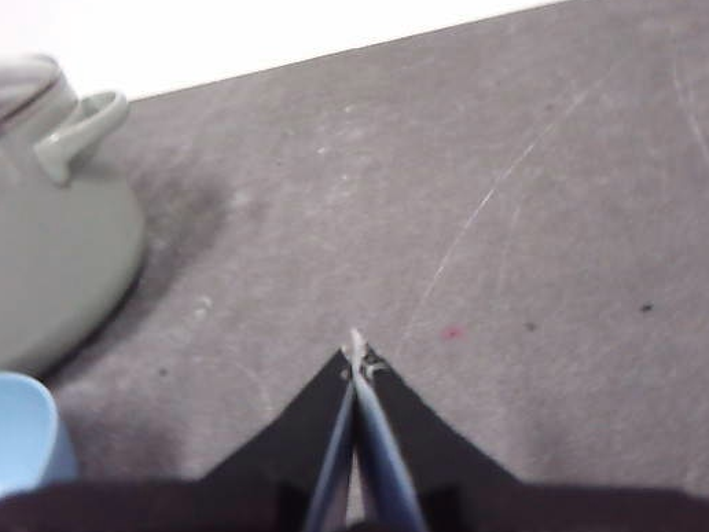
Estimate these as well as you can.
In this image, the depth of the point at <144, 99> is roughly 31.3 inches.
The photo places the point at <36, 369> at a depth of 13.4 inches.
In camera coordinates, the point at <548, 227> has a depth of 14.0 inches.
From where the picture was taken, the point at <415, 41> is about 27.6 inches away.
